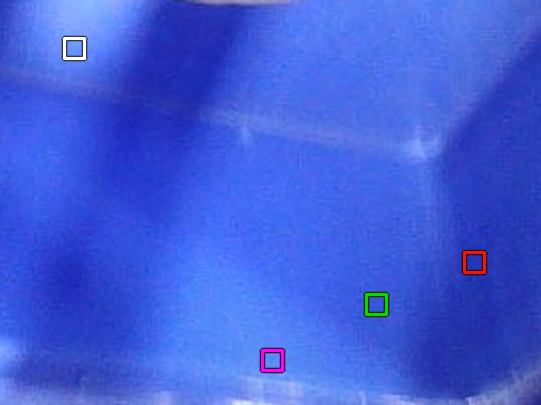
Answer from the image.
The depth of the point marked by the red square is 48.8 centimetres.
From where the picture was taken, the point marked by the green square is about 49.1 centimetres away.
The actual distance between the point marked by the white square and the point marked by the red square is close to 22.2 centimetres.
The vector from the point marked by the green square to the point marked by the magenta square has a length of 6.5 centimetres.
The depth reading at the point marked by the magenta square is 45.8 centimetres.
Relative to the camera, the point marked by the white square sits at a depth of 46.9 centimetres.
